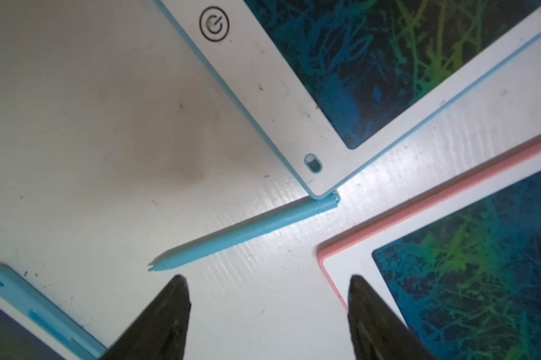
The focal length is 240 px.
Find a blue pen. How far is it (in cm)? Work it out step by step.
Position in the image: (311, 208)
Opposite edges: (150, 267), (339, 196)
Span in the image = sqrt((339 - 150)^2 + (267 - 196)^2) = 202 px
Actual span: about 12.1 cm
Distance from the camera = focal length * actual span / span in the image = 240 * 12.1 / 202 = 14.4 cm
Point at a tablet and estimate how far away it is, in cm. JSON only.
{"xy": [342, 35], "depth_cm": 10.5}
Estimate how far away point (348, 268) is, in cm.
14.7
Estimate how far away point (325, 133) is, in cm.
12.2
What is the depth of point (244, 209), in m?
0.137
